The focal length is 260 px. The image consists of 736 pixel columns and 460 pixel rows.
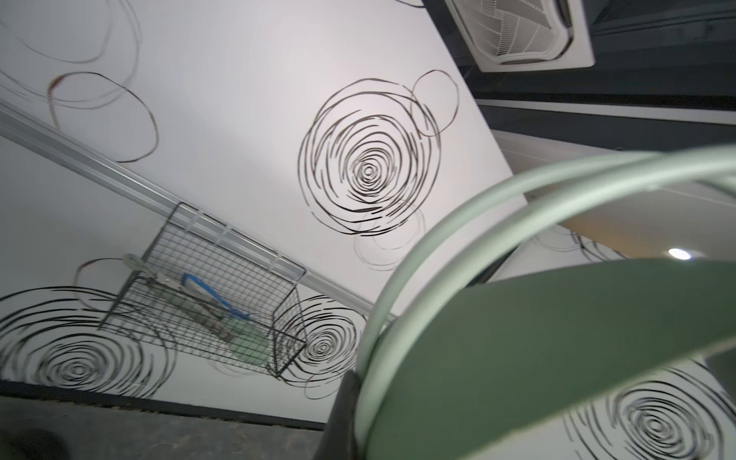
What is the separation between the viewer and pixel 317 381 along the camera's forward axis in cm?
78.8

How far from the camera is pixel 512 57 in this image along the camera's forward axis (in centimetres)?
193.1

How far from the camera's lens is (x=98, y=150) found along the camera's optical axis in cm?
39.0

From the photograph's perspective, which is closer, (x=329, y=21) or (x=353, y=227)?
(x=329, y=21)

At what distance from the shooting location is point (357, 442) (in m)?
0.063

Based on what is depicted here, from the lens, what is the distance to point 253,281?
0.545 metres

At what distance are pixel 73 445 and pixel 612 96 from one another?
101.34 inches

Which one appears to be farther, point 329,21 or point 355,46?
point 355,46

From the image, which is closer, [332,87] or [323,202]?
[332,87]

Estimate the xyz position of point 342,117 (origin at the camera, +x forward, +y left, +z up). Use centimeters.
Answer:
(48.9, 4.4, 20.7)

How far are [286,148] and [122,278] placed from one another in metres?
0.384

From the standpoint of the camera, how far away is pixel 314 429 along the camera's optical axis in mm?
814

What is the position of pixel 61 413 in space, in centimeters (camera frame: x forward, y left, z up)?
(46.0, 54.8, -30.2)

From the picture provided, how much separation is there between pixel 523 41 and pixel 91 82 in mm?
2257

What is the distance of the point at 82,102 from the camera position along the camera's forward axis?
362mm

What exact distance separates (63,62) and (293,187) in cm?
33.4

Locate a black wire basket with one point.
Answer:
[207, 310]

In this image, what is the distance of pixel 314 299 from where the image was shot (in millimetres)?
660
